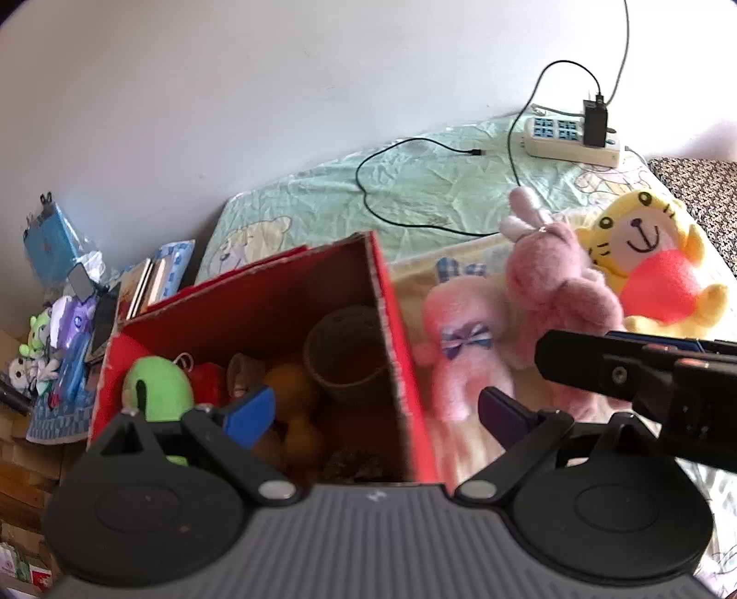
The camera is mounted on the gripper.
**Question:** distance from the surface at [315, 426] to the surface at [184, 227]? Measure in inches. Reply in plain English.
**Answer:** The straight-line distance between the surface at [315, 426] and the surface at [184, 227] is 24.7 inches.

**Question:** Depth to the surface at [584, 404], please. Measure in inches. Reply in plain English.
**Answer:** The surface at [584, 404] has a depth from the camera of 8.7 inches.

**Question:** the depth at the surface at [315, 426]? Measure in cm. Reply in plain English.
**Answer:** The camera is separated from the surface at [315, 426] by 27.8 centimetres.

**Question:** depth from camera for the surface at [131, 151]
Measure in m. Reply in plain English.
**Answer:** The surface at [131, 151] sits 0.509 metres from the camera.

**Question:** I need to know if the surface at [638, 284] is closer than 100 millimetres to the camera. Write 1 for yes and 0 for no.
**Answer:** 0

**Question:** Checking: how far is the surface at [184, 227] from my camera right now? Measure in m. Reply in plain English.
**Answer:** The surface at [184, 227] is at a depth of 0.678 metres.

